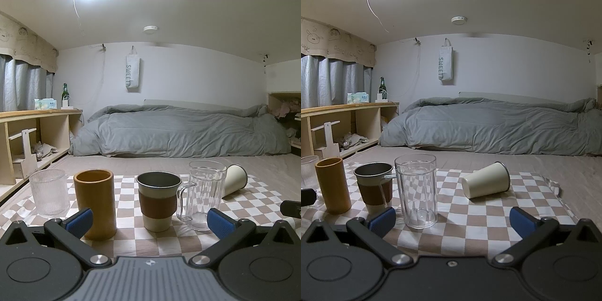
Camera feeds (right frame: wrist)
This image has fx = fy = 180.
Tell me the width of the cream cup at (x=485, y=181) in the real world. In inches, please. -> Somewhere near 2.6 inches.
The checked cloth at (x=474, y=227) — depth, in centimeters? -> Depth: 32.4 centimeters.
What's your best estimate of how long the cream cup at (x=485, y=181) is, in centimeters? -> My estimate is 12.1 centimeters.
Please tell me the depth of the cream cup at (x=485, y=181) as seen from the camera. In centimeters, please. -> About 41.6 centimeters from the camera.
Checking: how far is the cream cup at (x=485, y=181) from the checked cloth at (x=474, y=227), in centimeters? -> Close to 12.8 centimeters.
